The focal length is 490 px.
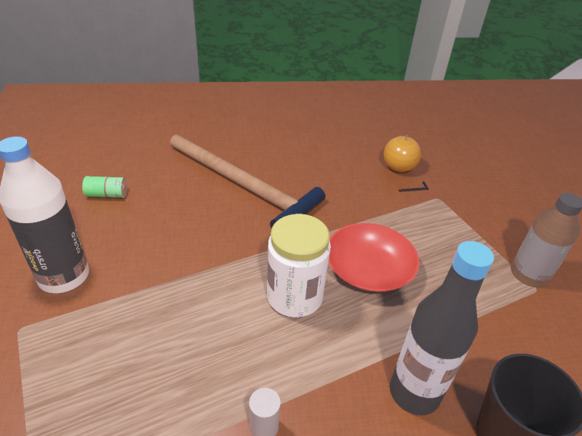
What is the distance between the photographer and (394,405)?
552 mm

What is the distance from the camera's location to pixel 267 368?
0.579m

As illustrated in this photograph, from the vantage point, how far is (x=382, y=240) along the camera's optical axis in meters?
0.733

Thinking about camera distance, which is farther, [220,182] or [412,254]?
[220,182]

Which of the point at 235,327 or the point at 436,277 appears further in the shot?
the point at 436,277

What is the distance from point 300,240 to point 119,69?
56.09 inches

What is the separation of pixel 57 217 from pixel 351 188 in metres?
0.471

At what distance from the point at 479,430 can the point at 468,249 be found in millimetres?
234

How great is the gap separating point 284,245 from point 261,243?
17.6 centimetres

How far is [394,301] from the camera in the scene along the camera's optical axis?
2.175 feet

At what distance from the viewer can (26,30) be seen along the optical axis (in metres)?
1.601

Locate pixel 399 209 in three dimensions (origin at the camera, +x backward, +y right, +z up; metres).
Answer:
(-0.810, 0.181, 0.014)

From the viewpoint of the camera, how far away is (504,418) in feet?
1.505

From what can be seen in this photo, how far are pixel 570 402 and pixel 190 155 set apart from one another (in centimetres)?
67.3

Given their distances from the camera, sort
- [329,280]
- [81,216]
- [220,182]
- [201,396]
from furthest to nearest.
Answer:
1. [220,182]
2. [81,216]
3. [329,280]
4. [201,396]

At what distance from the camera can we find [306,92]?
3.605 feet

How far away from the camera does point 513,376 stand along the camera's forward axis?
51.7 cm

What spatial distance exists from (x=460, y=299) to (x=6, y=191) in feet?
1.619

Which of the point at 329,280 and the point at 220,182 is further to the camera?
the point at 220,182

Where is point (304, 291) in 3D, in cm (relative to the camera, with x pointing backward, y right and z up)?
(-59.6, 1.7, -9.1)

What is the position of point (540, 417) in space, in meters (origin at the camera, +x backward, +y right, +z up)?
(-0.519, 0.266, -0.214)

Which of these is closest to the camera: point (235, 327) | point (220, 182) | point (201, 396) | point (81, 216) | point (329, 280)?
point (201, 396)

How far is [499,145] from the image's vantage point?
97.3 centimetres
